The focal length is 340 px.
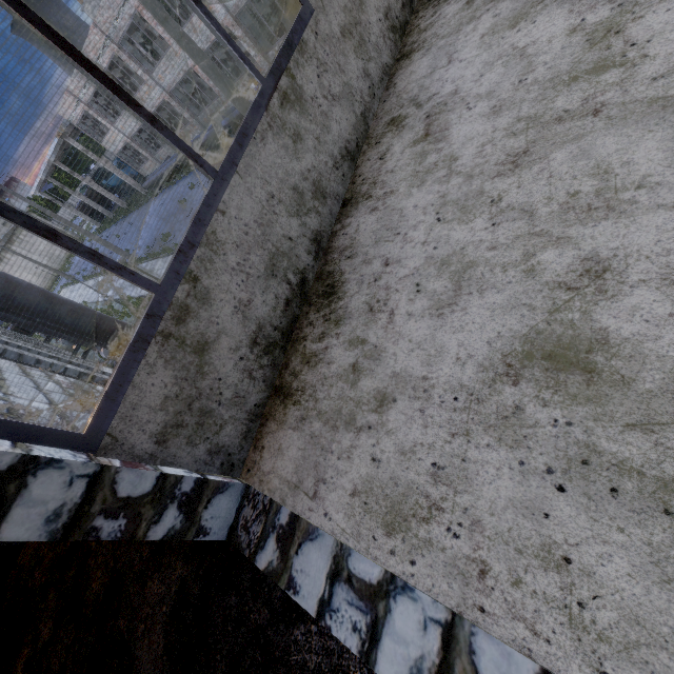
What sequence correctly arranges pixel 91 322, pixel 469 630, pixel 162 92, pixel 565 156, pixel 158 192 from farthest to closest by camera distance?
pixel 158 192 → pixel 162 92 → pixel 91 322 → pixel 565 156 → pixel 469 630

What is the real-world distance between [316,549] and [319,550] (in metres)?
0.02

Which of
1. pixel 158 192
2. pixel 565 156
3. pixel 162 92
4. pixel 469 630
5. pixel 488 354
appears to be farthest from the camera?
pixel 158 192

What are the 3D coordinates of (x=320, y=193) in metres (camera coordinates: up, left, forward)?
(1.03, 0.12, 2.41)

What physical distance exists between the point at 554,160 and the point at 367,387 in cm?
139

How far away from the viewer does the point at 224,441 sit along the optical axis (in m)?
1.95

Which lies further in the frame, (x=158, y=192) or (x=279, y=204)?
(x=158, y=192)

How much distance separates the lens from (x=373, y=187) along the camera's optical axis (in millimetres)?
2400

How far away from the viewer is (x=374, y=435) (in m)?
1.57

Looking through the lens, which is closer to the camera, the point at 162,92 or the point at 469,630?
the point at 469,630

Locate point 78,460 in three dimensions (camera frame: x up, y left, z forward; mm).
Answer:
(-500, 1045, 1362)

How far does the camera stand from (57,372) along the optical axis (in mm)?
6910

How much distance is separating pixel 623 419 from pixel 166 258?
963 inches

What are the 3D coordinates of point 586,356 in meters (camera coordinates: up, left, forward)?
(-0.07, -0.87, 1.18)

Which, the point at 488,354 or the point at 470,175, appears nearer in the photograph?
the point at 488,354

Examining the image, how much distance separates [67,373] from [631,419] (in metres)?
8.98

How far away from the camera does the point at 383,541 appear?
1348mm

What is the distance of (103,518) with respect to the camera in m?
1.43

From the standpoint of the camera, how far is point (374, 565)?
1323 mm

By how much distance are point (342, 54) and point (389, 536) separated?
10.3ft

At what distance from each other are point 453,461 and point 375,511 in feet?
1.31

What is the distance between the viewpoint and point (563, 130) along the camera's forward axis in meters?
1.61

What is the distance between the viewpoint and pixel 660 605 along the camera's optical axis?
33.7 inches
